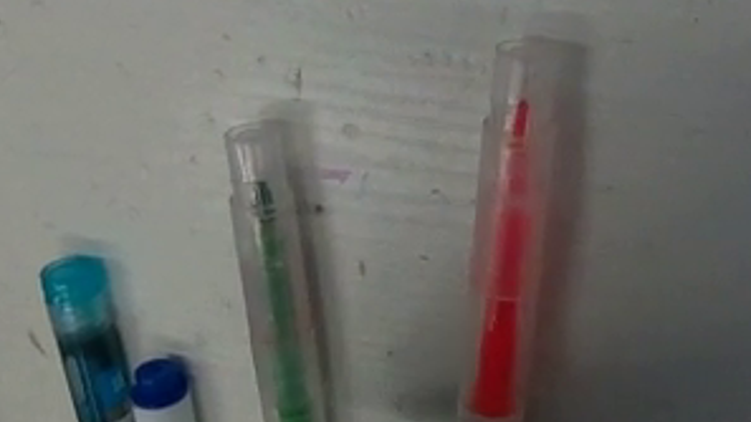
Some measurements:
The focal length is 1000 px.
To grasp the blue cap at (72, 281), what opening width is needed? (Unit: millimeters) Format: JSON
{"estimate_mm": 10}
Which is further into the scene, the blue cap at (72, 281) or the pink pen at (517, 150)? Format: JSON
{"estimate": "blue cap"}
